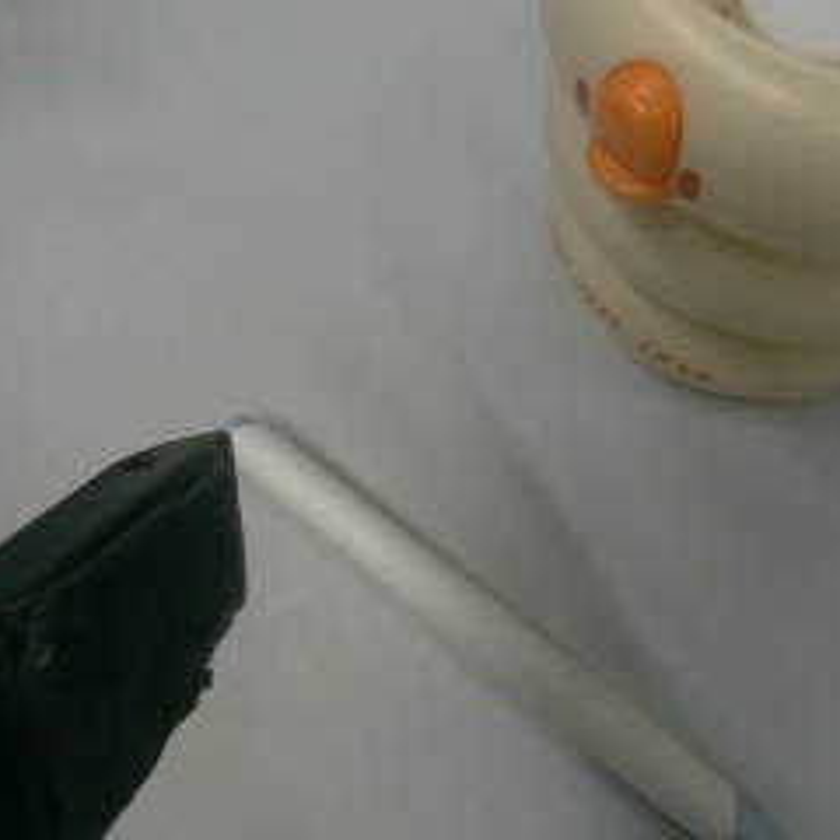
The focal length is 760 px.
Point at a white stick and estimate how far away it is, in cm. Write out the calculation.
Pixel: (449, 603)
Edges: (476, 665), (517, 613)
Size in pixels = sqrt((517 - 476)**2 + (665 - 613)**2) = 66 px
Physical size ~ 1.4 cm
Depth = focal length * physical size / size in pixels = 760 * 1.4 / 66 = 16.1 cm
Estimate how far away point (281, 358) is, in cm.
19.9
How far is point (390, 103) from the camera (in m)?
0.222
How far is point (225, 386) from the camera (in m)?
0.198
